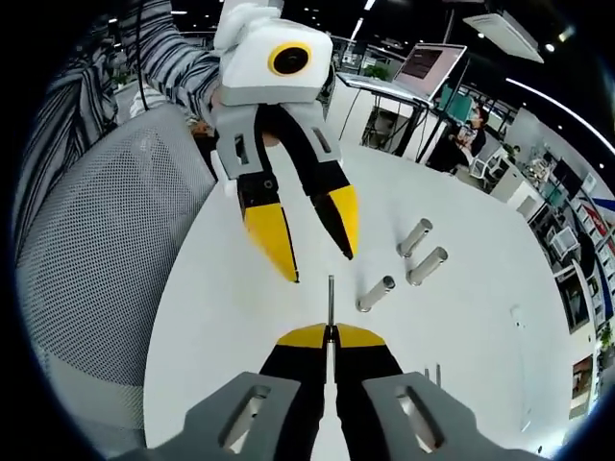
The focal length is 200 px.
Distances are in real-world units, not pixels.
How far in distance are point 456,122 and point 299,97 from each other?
1.81m

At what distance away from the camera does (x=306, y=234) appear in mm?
266

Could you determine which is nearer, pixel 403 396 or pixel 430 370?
pixel 403 396

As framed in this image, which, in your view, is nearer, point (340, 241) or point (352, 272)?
point (340, 241)

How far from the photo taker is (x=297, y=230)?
0.27 m

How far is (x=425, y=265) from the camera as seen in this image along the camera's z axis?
0.23 metres

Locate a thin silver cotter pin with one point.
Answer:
(331,303)

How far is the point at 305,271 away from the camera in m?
0.23

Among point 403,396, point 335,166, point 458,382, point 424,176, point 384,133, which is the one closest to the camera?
point 403,396

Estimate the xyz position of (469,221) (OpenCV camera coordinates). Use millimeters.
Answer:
(362, -34, 396)

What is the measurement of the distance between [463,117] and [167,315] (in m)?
1.96

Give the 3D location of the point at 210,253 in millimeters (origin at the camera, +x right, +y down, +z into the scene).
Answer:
(-129, 21, 218)

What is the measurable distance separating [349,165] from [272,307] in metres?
0.33

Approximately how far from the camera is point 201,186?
273mm

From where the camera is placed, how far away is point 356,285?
0.23 metres

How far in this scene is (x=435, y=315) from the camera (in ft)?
0.74

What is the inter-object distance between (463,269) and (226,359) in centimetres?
37.2

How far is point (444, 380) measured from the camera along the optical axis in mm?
165
